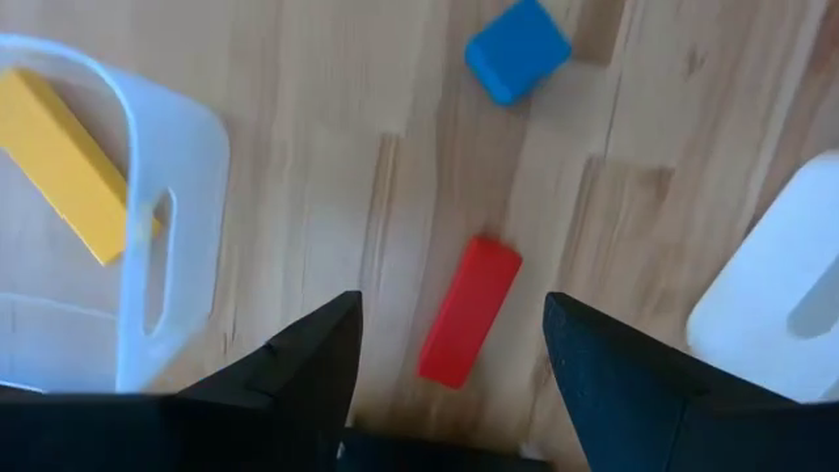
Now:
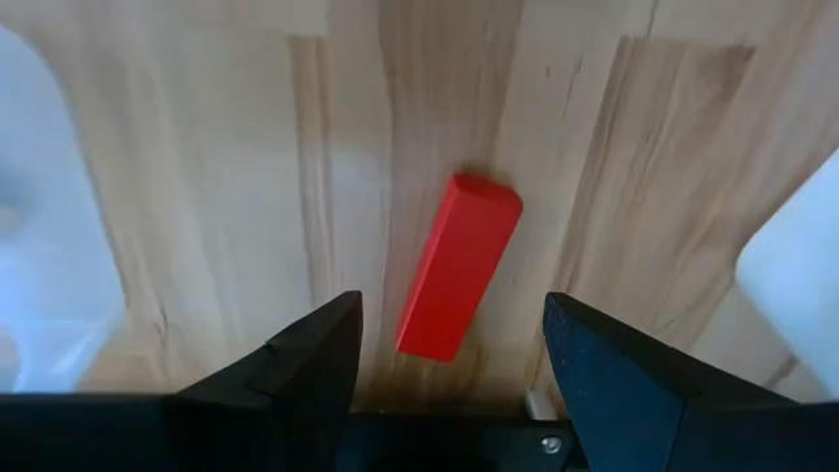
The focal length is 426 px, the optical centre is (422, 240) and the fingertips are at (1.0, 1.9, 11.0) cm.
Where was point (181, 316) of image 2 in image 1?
[247, 329]
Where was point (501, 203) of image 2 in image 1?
[506, 259]
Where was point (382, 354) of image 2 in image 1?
[401, 384]
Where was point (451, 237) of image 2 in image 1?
[467, 281]
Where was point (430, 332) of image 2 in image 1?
[444, 360]
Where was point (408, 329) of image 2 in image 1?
[427, 357]
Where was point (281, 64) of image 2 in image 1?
[370, 151]
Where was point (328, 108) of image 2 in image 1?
[394, 185]
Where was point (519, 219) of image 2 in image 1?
[518, 271]
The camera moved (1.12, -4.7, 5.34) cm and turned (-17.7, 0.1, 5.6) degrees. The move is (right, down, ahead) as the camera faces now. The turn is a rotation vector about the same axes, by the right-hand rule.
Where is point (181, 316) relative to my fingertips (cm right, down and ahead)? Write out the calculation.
In image 1: (247, 329)
Lens distortion: small
Without the rotation = (247, 329) rotated by (17.7, -0.1, -5.6) degrees = (253, 213)
Disparity in y = 213 - 316 = -103 px
Pixels from centre = 213 - 240 = -27 px
Depth = (focal length * move down - pixels from centre * move ahead) / disparity = (426 * (-4.7) - (-27) * 5.34) / (-103) = (-2002.2 - (-144.18)) / (-103) = -1858.02 / (-103) = 18.0 cm
Right of the camera = (x - centre x) * depth / focal length = (181 - 422) * 18.0 / 426 = -10.2 cm
Down from the camera = (y - centre y) * depth / focal length = (316 - 240) * 18.0 / 426 = 3.2 cm
Offset = (right, down, depth) - fingertips = (-10.2, 3.2, 18.0) - (1.0, 1.9, 11.0) = (-11.2, 1.3, 7.0) cm
Between the fingers? no
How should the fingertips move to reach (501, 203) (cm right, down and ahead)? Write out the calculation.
In image 1: (506, 259)
Lens distortion: small
Without the rotation = (506, 259) rotated by (17.7, -0.1, -5.6) degrees = (503, 116)
Disparity in y = 116 - 203 = -87 px
Pixels from centre = 116 - 240 = -124 px
Depth = (focal length * move down - pixels from centre * move ahead) / disparity = (426 * (-4.7) - (-124) * 5.34) / (-87) = (-2002.2 - (-662.16)) / (-87) = -1340.04 / (-87) = 15.4 cm
Right of the camera = (x - centre x) * depth / focal length = (501 - 422) * 15.4 / 426 = 2.9 cm
Down from the camera = (y - centre y) * depth / focal length = (203 - 240) * 15.4 / 426 = -1.3 cm
Offset = (right, down, depth) - fingertips = (2.9, -1.3, 15.4) - (1.0, 1.9, 11.0) = (1.9, -3.2, 4.4) cm
Between the fingers? no
